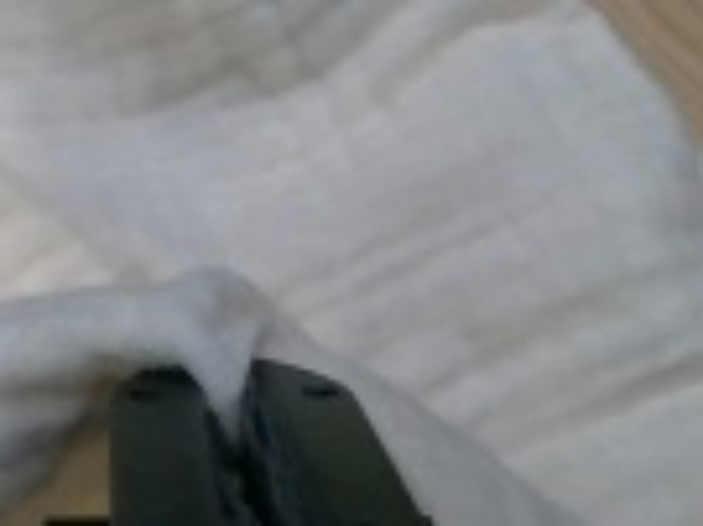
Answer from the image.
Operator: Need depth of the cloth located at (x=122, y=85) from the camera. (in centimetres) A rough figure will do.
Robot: approx. 20 cm
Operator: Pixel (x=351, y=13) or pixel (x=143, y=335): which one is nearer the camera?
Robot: pixel (x=143, y=335)
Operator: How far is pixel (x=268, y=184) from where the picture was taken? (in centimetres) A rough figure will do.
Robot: approx. 20 cm
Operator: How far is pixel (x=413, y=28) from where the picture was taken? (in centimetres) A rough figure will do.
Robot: approx. 22 cm
